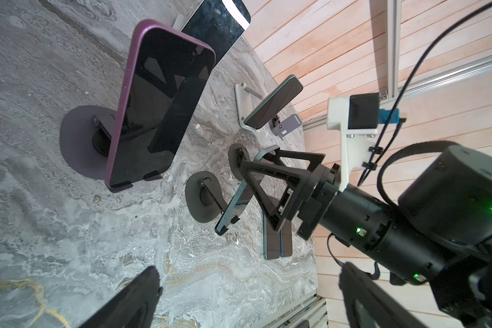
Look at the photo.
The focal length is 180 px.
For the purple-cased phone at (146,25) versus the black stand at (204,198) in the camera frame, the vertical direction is up.
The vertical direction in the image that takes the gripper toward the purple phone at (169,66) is up.
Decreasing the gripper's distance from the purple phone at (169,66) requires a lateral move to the left.
